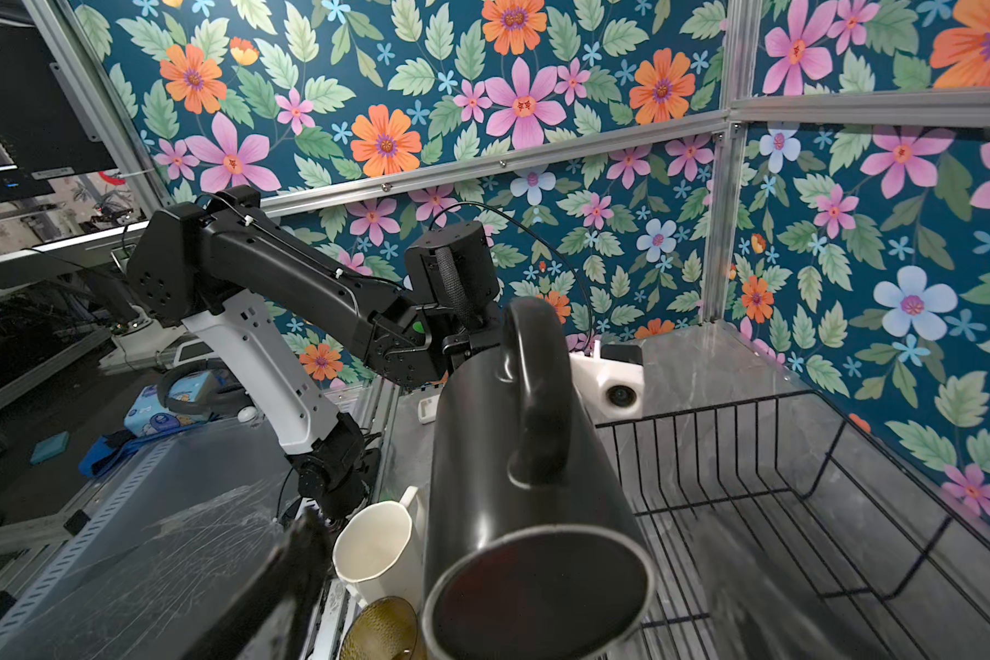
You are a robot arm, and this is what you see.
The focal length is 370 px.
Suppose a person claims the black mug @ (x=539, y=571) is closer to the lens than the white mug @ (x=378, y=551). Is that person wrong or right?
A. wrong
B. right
B
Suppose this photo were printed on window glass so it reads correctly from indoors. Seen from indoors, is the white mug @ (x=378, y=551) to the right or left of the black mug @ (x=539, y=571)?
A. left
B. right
A
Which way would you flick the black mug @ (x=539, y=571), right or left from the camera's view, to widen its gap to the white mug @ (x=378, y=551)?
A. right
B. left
A
